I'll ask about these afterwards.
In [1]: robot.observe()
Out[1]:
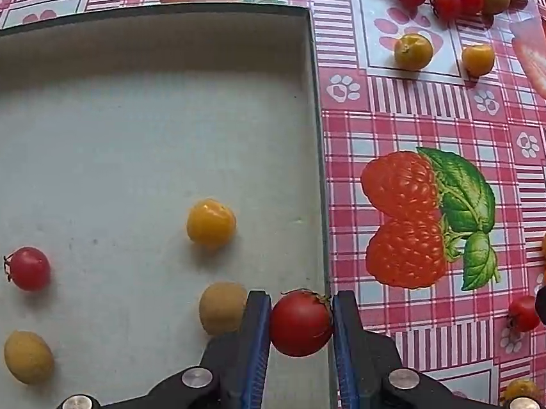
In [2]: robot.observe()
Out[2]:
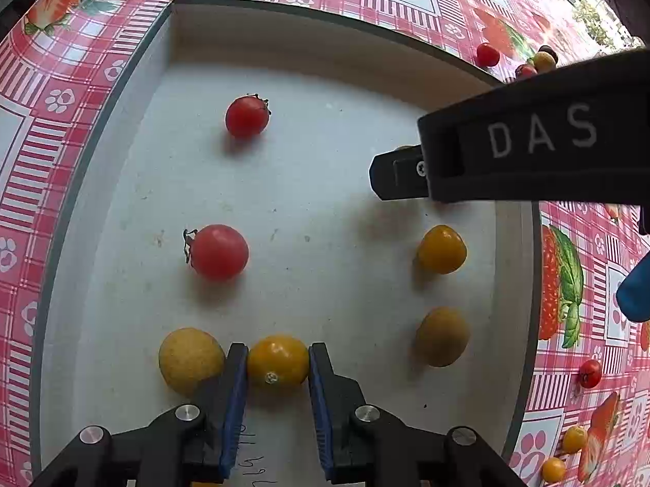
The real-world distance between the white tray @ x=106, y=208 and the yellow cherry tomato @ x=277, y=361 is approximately 10.5cm.
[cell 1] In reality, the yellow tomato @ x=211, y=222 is 2.3cm wide.
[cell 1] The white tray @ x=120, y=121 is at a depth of 19.6cm.
